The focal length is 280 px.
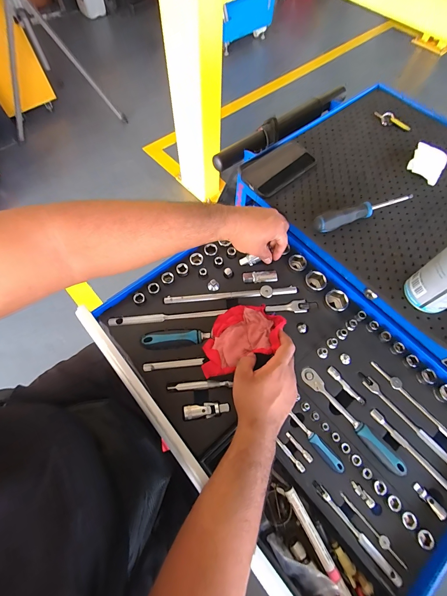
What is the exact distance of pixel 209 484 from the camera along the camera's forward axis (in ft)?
1.098

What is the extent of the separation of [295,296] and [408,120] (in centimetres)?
51.7

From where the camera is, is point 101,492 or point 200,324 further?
point 200,324

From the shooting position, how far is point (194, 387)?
0.445m

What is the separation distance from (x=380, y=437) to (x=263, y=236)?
1.178 feet

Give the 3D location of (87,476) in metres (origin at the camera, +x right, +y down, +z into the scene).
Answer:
(-0.154, 0.202, 0.313)

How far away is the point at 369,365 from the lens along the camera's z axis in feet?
1.545

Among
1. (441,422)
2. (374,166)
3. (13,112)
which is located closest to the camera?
(441,422)

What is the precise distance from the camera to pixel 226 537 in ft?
0.954

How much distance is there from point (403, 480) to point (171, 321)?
1.394 ft

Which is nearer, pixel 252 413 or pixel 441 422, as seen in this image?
pixel 252 413

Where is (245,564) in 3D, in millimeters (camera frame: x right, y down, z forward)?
(22, 276, 286)

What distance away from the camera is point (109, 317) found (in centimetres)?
48.9

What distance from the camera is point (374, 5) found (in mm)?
1601

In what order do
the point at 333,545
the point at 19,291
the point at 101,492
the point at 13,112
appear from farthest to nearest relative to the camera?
1. the point at 13,112
2. the point at 333,545
3. the point at 101,492
4. the point at 19,291

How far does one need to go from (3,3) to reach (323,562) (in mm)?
2684

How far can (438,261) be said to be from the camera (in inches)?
14.68

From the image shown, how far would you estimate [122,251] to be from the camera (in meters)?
0.327

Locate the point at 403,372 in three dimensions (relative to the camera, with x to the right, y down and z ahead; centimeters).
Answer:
(30.5, 12.6, 46.7)

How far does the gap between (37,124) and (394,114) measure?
7.897ft

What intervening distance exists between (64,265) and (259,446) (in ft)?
1.018

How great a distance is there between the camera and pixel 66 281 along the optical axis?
30.6cm

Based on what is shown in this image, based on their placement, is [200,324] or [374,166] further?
[374,166]
